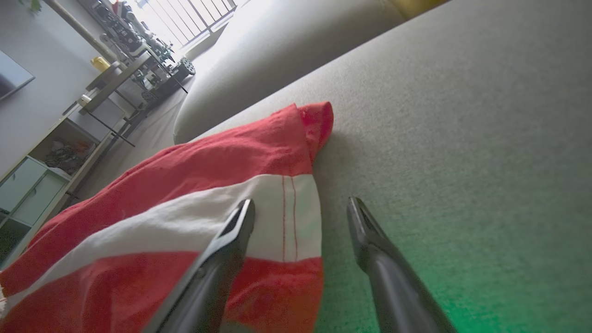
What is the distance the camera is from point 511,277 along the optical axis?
79mm

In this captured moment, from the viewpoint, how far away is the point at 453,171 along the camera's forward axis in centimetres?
11.2

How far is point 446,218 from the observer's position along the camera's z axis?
0.332ft

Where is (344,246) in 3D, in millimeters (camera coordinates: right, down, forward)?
(25, 41, 115)

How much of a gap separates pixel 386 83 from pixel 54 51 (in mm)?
3545

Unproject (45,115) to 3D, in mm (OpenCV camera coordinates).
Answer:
(-2366, -473, 2047)

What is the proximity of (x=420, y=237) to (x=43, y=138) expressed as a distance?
8.860ft

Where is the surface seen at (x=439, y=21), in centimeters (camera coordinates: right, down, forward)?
(13.4, -13.5, 20.8)

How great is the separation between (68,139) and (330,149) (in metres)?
2.731

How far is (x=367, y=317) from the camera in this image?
9.3 centimetres

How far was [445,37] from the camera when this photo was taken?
0.606 ft

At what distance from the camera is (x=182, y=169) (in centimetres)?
14.4

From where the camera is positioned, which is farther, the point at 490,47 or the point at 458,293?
the point at 490,47

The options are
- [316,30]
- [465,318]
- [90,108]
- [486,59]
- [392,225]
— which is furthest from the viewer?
[90,108]

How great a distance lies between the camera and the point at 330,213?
0.132 meters

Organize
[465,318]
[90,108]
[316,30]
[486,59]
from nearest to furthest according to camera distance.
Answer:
[465,318], [486,59], [316,30], [90,108]

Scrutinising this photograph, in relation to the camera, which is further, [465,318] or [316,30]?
[316,30]

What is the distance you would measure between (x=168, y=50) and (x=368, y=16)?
8.996ft

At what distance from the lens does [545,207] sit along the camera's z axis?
0.086 metres

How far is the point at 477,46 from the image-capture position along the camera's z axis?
0.159m

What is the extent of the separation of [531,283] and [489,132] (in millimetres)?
72

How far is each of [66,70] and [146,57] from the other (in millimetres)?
1309

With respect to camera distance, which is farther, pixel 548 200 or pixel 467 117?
pixel 467 117
